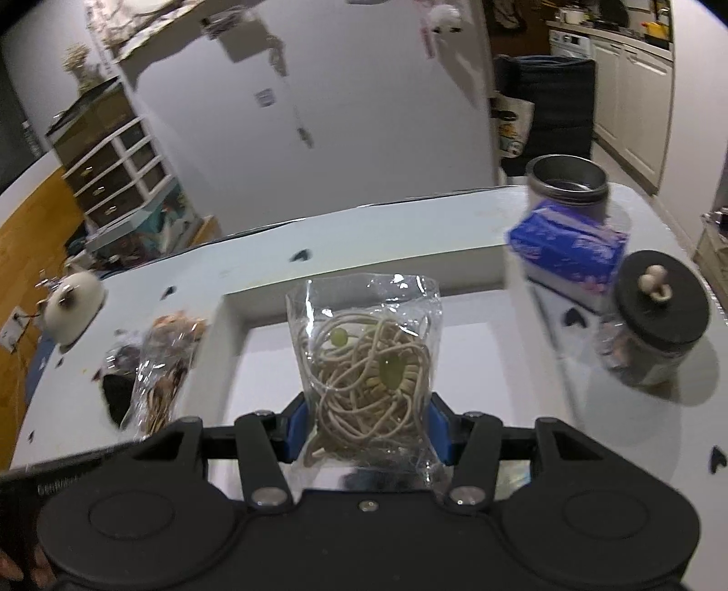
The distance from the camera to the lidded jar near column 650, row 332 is 186 mm.
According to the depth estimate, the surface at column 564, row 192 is 322 mm from the camera.
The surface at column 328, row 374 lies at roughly 132 mm from the camera.
